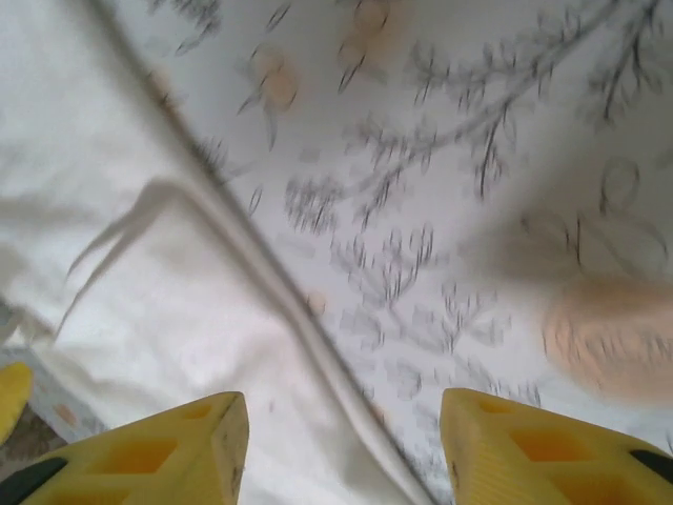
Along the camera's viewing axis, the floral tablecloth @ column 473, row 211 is 0.094 metres out.
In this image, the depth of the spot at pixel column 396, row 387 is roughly 0.144 metres.
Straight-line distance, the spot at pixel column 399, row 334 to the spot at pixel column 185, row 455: 0.077 metres.
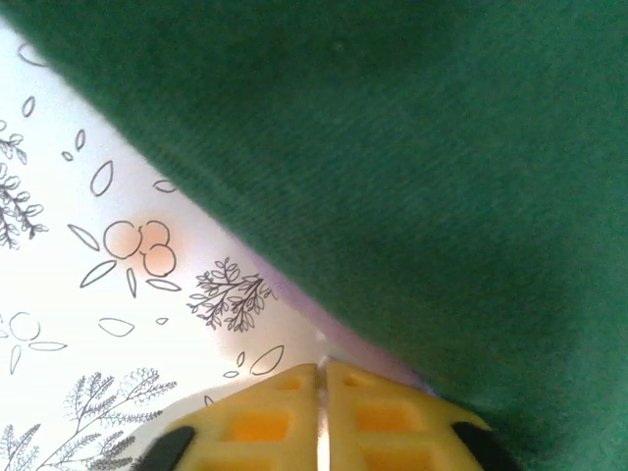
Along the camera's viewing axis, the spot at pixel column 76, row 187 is 0.086 metres out.
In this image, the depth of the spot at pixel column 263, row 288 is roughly 0.090 metres.
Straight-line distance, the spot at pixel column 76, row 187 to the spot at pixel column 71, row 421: 0.064 metres.
